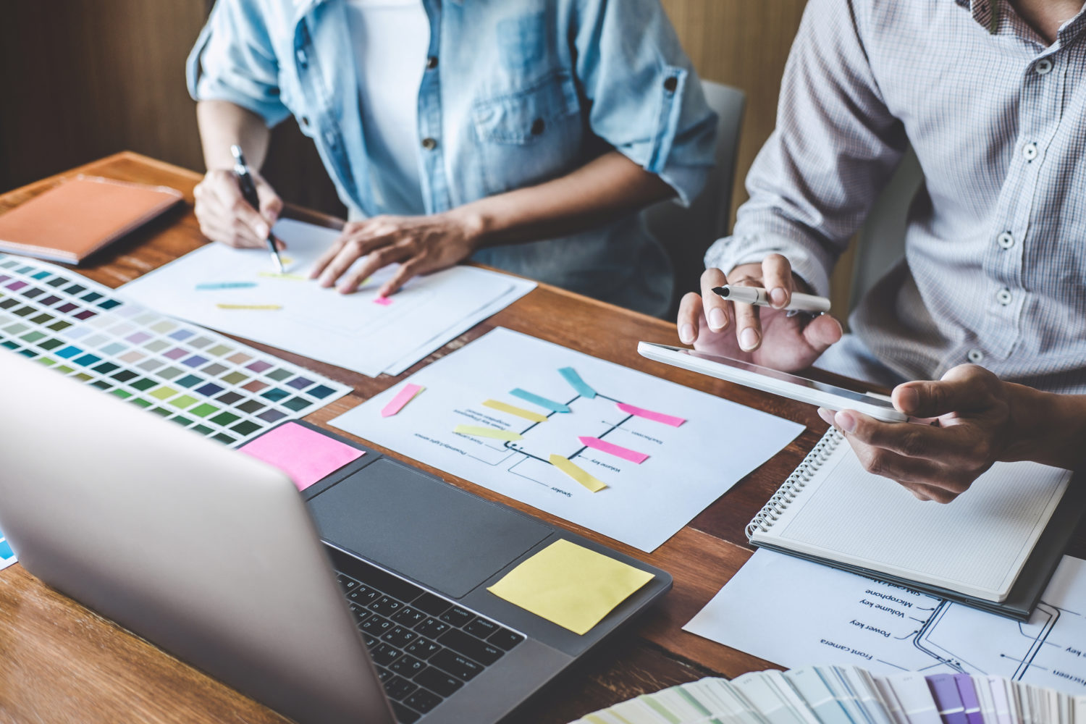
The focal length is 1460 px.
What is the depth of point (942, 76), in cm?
103.5
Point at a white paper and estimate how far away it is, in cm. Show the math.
Location: (527, 459)
Opposite edges: (331, 420), (762, 462)
Size in pixels = √((762 − 331)² + (462 − 420)²) = 433 px
Actual size ≈ 27.4 cm
Depth = focal length × actual size / size in pixels = 1460 × 27.4 / 433 = 92.4 cm
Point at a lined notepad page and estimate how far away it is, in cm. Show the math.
Location: (923, 528)
Opposite edges: (751, 536), (1042, 528)
Size in pixels = √((1042 − 751)² + (536 − 528)²) = 291 px
Actual size ≈ 16.5 cm
Depth = focal length × actual size / size in pixels = 1460 × 16.5 / 291 = 82.8 cm
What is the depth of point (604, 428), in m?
0.932
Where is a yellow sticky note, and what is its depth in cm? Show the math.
Location: (569, 585)
Opposite edges: (486, 589), (651, 578)
Size in pixels = √((651 − 486)² + (589 − 578)²) = 165 px
Actual size ≈ 8.9 cm
Depth = focal length × actual size / size in pixels = 1460 × 8.9 / 165 = 78.8 cm
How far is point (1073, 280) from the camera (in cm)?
102.4
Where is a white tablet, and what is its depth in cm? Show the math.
Location: (772, 381)
Opposite edges: (638, 347), (907, 415)
Size in pixels = √((907 − 638)² + (415 − 347)²) = 277 px
Actual size ≈ 16.1 cm
Depth = focal length × actual size / size in pixels = 1460 × 16.1 / 277 = 84.9 cm
